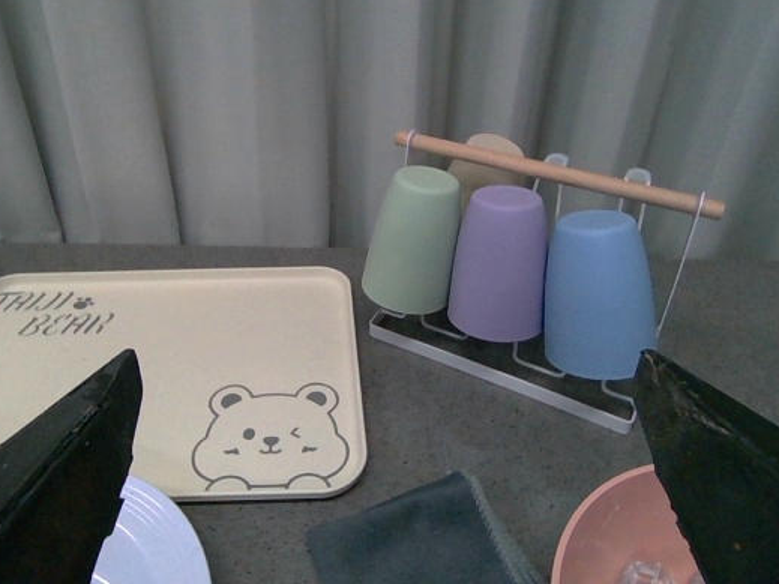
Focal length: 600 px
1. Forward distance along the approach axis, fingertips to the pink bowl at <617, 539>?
12.2 centimeters
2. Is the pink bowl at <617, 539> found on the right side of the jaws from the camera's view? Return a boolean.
true
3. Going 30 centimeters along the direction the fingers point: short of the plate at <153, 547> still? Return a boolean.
false
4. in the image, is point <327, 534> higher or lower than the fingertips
lower
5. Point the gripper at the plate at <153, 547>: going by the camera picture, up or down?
down
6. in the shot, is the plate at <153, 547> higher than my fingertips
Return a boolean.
false
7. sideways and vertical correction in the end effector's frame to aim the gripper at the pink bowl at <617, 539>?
15.2 centimeters to the right; 24.1 centimeters down
